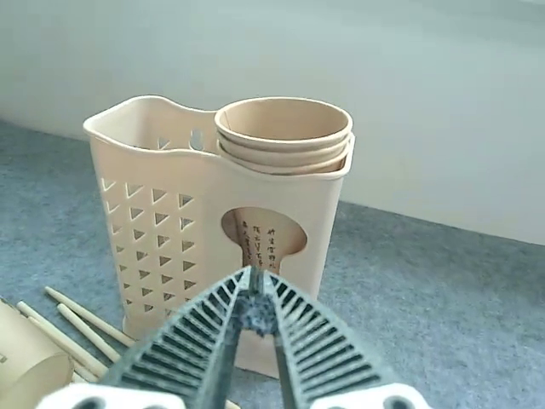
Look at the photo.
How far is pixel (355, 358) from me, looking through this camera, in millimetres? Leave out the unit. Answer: 88
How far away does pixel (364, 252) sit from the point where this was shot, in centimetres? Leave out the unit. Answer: 40.3
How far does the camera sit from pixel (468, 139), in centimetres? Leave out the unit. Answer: 41.7
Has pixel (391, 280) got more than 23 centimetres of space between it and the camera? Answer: Yes.
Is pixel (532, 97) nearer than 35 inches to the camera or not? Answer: Yes.
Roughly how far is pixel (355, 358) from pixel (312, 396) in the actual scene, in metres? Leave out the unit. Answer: 0.015
